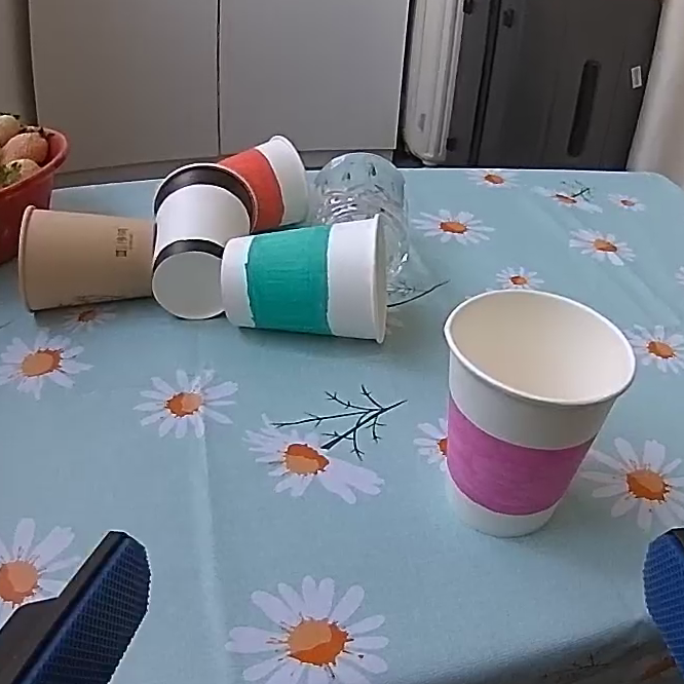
Scanning the photo from its right edge to its left, does the centre come before or after the pink-banded paper cup at pixel (x=530, y=411)? Answer in JSON. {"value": "after"}
If air were blown at the pink-banded paper cup at pixel (x=530, y=411) from the outside inward toward the photo's middle, which way would the pink-banded paper cup at pixel (x=530, y=411) be pushed, right or left? Answer in JSON. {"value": "left"}
